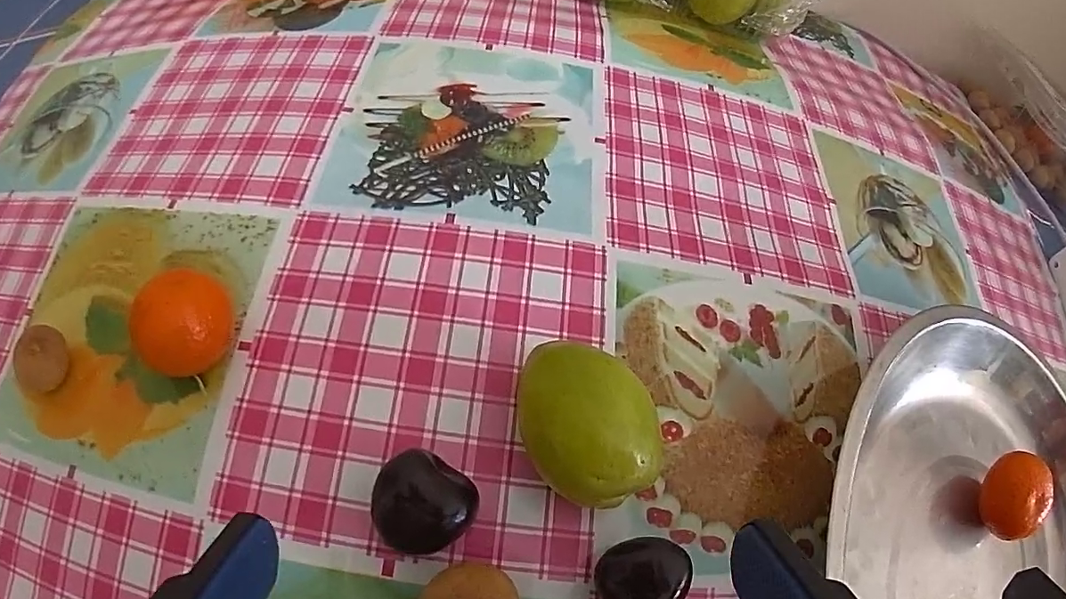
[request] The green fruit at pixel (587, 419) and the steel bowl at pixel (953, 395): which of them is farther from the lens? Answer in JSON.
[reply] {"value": "steel bowl"}
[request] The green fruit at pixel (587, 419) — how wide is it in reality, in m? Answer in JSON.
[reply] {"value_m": 0.038}
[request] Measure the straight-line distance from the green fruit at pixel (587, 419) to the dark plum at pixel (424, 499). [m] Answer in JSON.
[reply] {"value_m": 0.048}
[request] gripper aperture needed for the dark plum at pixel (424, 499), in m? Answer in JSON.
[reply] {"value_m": 0.027}
